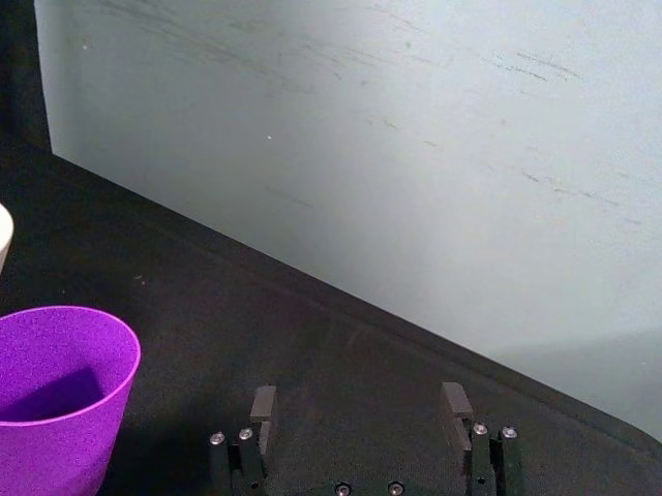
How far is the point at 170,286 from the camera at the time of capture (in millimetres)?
361

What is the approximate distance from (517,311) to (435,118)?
35.8cm

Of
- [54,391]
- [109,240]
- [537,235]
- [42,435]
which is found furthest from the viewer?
[537,235]

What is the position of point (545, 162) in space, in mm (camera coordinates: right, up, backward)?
(322, 129, -605)

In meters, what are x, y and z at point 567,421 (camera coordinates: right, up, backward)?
(0.211, -0.154, -0.359)

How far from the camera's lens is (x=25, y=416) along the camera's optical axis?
0.195 metres

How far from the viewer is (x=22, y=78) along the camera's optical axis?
0.726 meters

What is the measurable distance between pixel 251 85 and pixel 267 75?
34mm

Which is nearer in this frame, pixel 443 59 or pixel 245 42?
pixel 443 59

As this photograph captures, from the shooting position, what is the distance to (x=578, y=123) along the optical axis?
0.574m

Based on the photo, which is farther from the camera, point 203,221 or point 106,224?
point 203,221

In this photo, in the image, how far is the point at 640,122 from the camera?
55.1 centimetres

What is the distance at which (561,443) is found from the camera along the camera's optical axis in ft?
1.113

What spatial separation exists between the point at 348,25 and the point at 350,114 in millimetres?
131

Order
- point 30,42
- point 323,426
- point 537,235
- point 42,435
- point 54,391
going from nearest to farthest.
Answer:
point 42,435, point 54,391, point 323,426, point 537,235, point 30,42

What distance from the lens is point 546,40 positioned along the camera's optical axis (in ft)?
1.806

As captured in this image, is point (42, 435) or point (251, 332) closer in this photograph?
point (42, 435)

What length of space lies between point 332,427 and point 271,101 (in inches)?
22.47

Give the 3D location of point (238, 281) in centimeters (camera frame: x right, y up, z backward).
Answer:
(-8.9, -3.2, -39.4)

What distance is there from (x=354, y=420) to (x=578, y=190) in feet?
1.686

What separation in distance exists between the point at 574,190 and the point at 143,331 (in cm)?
60.9

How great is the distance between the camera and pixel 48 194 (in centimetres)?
42.0

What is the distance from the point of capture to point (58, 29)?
30.73 inches
